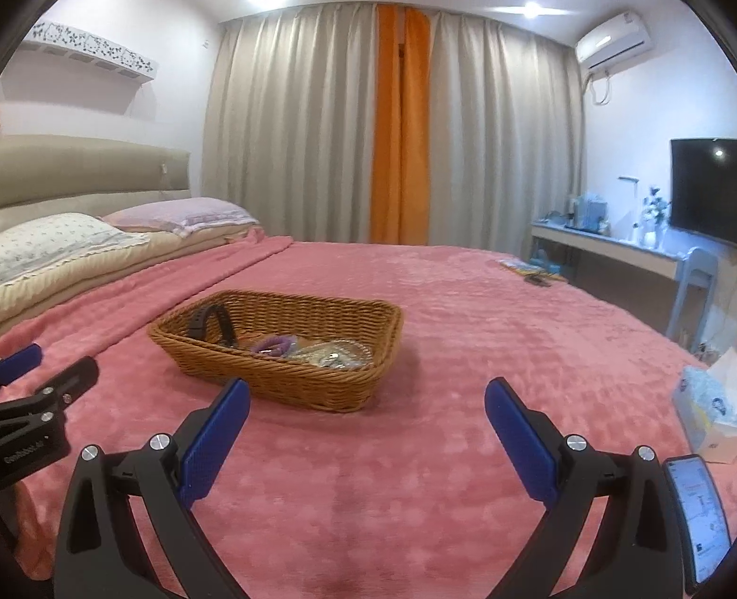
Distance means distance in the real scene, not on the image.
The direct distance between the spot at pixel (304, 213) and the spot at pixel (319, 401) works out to 194.9 cm.
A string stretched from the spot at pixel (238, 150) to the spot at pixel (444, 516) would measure 242.2 cm.
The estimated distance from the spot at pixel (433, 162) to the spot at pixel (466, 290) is 160.5 cm.
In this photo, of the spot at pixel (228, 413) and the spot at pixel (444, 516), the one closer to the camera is the spot at pixel (228, 413).
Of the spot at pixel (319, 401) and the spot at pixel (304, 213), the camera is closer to the spot at pixel (319, 401).
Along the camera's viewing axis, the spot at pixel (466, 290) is 67.8 cm out.
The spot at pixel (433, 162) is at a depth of 192.7 cm.
